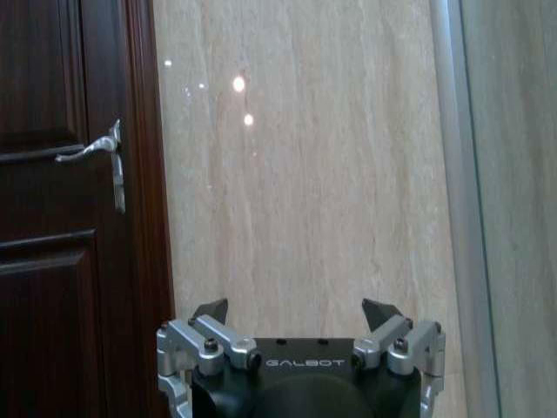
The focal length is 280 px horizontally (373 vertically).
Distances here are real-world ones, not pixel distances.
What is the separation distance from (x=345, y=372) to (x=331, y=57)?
0.489 metres

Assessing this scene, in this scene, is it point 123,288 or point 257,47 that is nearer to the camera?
point 257,47

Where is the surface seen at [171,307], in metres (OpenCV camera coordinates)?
(-0.190, 0.123, 0.479)

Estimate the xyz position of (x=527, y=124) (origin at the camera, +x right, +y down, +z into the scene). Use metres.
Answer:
(0.473, -0.126, 0.537)

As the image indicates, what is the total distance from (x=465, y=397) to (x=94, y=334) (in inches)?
29.17

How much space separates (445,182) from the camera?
531mm

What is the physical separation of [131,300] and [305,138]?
0.440 meters

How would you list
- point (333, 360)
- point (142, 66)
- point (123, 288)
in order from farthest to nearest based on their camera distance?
point (123, 288) > point (142, 66) > point (333, 360)

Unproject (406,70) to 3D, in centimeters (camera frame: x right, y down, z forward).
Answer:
(23.6, -20.4, 53.3)

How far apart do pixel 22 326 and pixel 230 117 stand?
551 millimetres

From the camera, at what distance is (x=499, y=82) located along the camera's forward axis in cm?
53.6

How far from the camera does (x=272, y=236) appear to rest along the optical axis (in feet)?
1.673

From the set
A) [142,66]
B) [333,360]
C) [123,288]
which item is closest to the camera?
[333,360]

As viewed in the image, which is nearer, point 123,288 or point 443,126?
point 443,126

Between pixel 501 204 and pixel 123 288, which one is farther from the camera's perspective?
pixel 123 288

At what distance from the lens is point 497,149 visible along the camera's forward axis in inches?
20.67

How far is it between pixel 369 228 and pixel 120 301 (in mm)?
524

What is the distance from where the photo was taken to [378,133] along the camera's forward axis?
0.526 m

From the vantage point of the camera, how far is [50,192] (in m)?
0.590

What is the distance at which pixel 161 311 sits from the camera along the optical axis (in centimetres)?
47.4

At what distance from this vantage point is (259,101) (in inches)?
20.31

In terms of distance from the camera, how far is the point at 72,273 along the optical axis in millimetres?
587

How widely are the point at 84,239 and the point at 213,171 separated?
323mm
